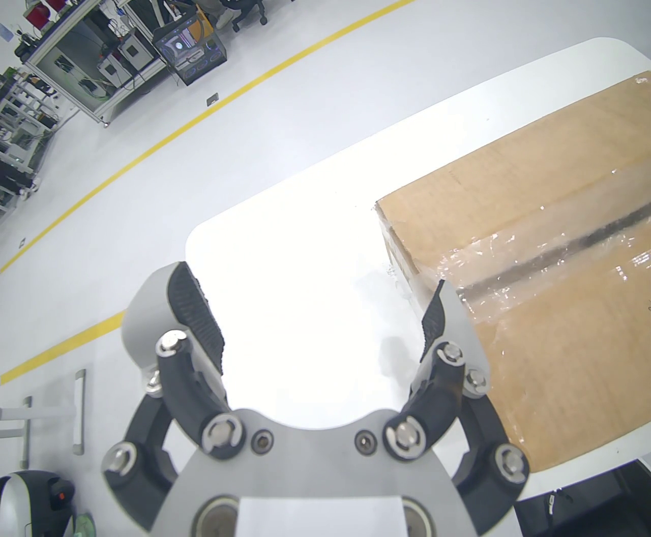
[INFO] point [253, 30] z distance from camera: 8 ft
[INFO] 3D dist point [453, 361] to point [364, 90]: 6 ft
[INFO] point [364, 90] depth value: 5 ft
